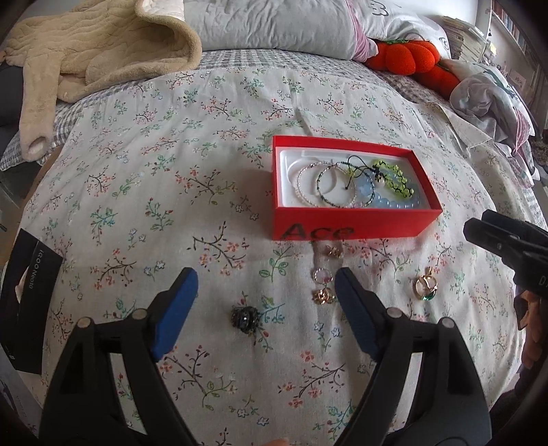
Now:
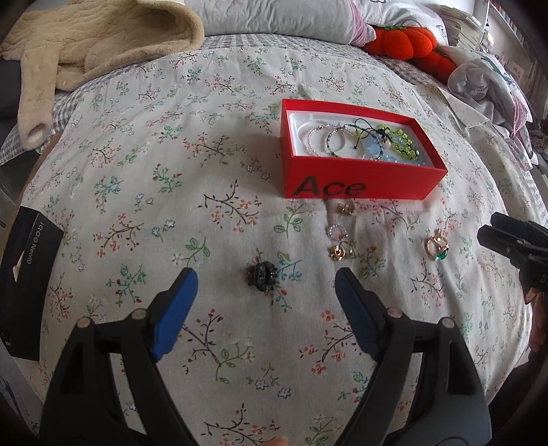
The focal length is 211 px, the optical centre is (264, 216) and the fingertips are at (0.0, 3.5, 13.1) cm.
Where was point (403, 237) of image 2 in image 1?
[391, 279]
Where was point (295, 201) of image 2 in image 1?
[282, 243]
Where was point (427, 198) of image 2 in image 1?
[420, 235]
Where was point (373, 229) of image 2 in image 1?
[359, 272]
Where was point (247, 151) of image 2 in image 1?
[237, 189]
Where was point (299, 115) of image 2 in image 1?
[291, 151]
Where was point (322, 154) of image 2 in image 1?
[311, 198]
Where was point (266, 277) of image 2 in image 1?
[249, 321]
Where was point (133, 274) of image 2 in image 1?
[127, 308]
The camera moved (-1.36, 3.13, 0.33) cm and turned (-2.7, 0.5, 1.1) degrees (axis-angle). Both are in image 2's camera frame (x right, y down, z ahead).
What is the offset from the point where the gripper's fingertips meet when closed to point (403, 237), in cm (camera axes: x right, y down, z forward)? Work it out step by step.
Same point in image 1: (391, 279)
Lens distortion: too large to triangulate
Depth by eye ~ 17.7 cm
Right of the camera ~ 13.9 cm
Down from the camera ~ 2.1 cm
Offset = (right, down, depth) - fingertips = (13.9, 2.1, 17.7) - (0.0, 3.5, 13.1) = (13.9, -1.4, 4.6) cm
If I closed now, would that point be between the fingertips? no
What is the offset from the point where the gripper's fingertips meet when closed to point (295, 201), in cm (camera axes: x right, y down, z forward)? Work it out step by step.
Same point in image 1: (282, 243)
Lens distortion: small
Without the rotation = (282, 243) rotated by (2.7, -0.5, -1.1) degrees = (280, 233)
Parallax in y = 233 - 201 = 32 px
Pixels from centre = 233 - 216 = 17 px
Depth = (focal length * move down - pixels from centre * move ahead) / parallax = (211 * 3.13 - 17 * 0.33) / 32 = (660.43 - 5.61) / 32 = 654.82 / 32 = 20.5 cm
Right of the camera = (x - centre x) * depth / focal length = (295 - 264) * 20.5 / 211 = 3.0 cm
Down from the camera = (y - centre y) * depth / focal length = (201 - 216) * 20.5 / 211 = -1.5 cm
Offset = (right, down, depth) - fingertips = (3.0, -1.5, 20.5) - (0.0, 3.5, 13.1) = (3.0, -5.0, 7.4) cm
If I closed now, would that point be between the fingertips? no
